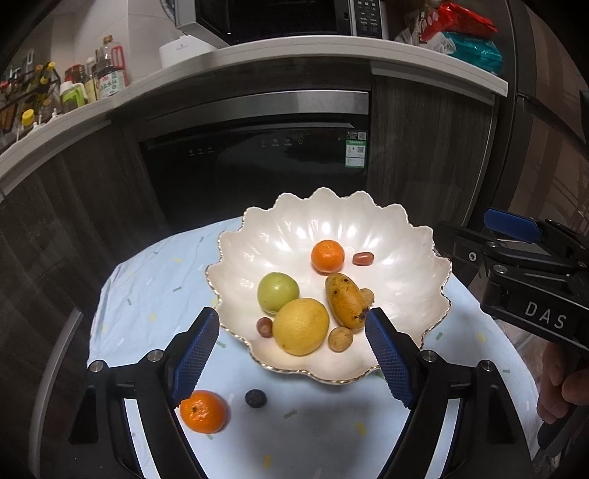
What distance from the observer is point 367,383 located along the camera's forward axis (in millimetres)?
197

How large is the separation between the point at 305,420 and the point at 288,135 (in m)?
0.489

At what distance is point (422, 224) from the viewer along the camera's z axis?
0.542m

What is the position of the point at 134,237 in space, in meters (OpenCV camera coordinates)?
(-0.466, -0.038, 0.553)

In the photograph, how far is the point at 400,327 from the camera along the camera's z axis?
221mm

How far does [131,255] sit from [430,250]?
0.707 m

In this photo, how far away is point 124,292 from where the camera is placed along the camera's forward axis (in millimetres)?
298

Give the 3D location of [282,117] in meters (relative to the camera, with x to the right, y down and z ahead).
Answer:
(-0.019, -0.276, 0.415)

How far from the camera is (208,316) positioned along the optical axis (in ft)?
0.329

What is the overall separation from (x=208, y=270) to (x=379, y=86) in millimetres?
446

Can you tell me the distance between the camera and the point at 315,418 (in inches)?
6.95

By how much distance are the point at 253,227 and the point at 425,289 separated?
9.53 inches

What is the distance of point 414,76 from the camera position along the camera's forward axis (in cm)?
30.0

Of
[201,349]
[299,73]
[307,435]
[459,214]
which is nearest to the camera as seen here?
[201,349]

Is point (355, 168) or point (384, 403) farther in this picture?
point (355, 168)

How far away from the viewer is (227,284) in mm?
251

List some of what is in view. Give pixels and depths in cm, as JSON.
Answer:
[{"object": "scalloped white bowl", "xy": [416, 279], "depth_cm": 25.5}, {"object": "light blue tablecloth", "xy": [147, 294], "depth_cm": 29.7}, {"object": "small red fruit", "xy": [363, 258], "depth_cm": 30.3}]

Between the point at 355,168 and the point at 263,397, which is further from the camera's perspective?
the point at 355,168
